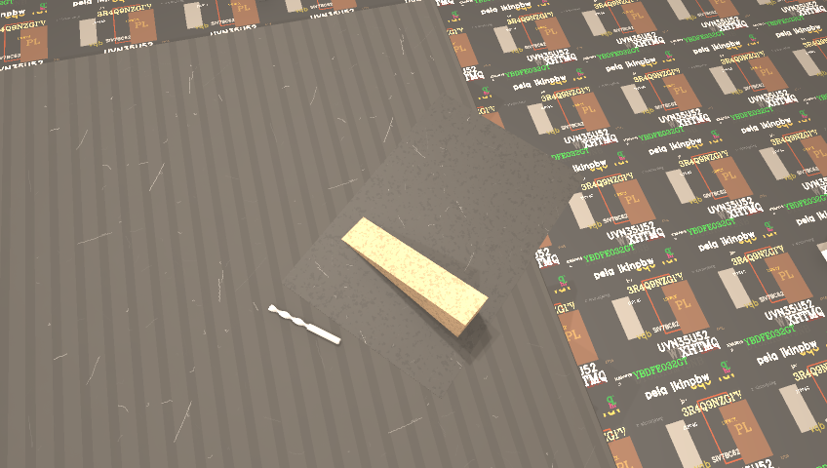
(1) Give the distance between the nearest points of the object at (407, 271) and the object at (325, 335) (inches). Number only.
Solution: 3.6
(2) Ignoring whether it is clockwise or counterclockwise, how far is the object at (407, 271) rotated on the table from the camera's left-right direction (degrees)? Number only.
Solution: 41
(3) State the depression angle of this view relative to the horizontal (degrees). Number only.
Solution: 67
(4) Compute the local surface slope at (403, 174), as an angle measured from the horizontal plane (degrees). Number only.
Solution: 0
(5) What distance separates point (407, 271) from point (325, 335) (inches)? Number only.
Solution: 4.7
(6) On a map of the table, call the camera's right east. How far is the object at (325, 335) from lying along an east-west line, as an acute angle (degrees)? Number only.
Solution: 25
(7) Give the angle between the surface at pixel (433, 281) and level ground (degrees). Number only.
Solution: 18
